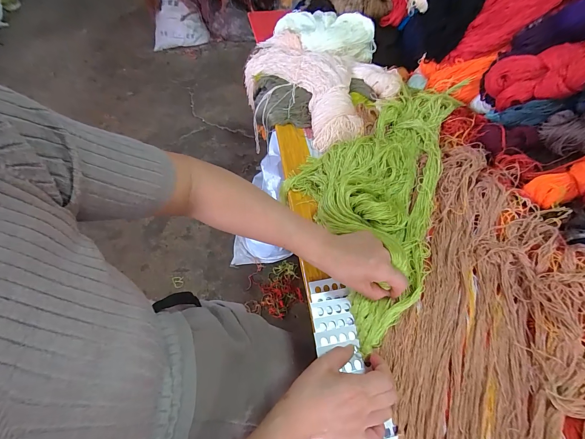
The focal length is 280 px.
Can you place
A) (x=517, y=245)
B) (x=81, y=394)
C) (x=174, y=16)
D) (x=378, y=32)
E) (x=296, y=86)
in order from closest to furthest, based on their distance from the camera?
1. (x=81, y=394)
2. (x=517, y=245)
3. (x=296, y=86)
4. (x=378, y=32)
5. (x=174, y=16)

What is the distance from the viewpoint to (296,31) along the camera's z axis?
770 mm

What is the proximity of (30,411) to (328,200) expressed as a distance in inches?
15.73

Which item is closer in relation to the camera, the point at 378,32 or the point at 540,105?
the point at 540,105

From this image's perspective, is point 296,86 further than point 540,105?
Yes

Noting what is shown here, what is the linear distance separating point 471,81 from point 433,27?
19.1 cm

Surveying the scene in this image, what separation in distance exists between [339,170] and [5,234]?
44.8 cm

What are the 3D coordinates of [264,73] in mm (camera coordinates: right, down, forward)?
(-71, -376, 728)

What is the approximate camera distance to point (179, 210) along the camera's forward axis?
1.305 ft

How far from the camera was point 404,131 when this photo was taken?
601mm

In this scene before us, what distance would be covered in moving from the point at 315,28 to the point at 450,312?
0.748 meters

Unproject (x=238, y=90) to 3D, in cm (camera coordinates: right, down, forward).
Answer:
(-33.5, -79.5, 174.5)

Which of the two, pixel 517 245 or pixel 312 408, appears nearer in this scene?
pixel 312 408

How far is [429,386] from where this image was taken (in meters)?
0.348

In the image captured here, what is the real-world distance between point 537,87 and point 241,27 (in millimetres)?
2199

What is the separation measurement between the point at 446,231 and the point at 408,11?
62.0 cm

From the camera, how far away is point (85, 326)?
0.211 metres

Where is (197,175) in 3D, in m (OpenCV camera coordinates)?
(-0.127, -0.059, 0.379)

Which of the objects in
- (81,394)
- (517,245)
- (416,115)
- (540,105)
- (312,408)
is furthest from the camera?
(416,115)

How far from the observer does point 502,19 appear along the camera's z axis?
537 millimetres

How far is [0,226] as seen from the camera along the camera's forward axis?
0.582 feet

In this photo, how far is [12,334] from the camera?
16.9 cm

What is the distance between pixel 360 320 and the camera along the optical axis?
0.398 metres
